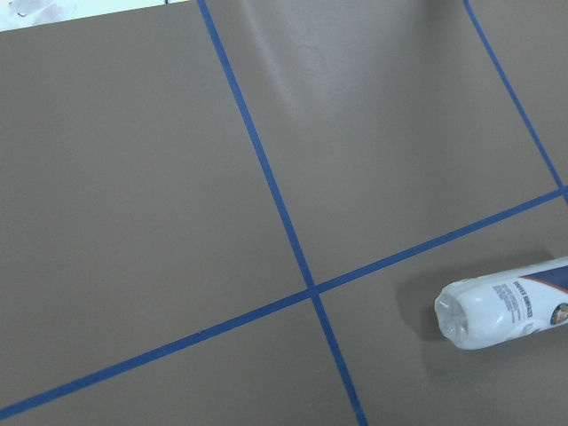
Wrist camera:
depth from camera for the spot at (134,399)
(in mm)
406 mm.
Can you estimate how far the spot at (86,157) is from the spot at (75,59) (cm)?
12.3 cm or so.
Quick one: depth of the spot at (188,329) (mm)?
433 mm, roughly.
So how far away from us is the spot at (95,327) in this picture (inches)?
It's roughly 16.3 in from the lens.
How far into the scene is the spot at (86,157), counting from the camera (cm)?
Roughly 45.2 cm.
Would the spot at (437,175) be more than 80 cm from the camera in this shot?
No.
